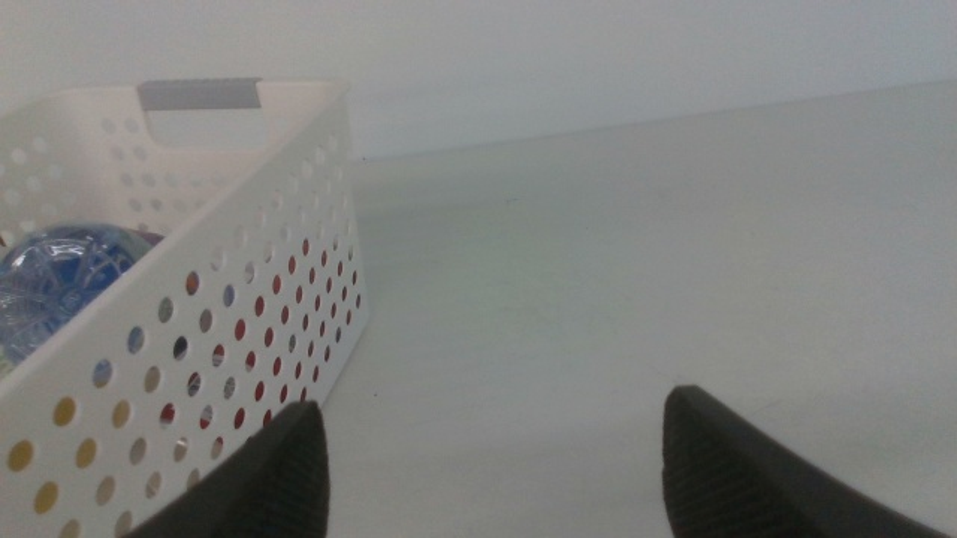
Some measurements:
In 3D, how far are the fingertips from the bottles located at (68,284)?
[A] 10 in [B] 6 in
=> A
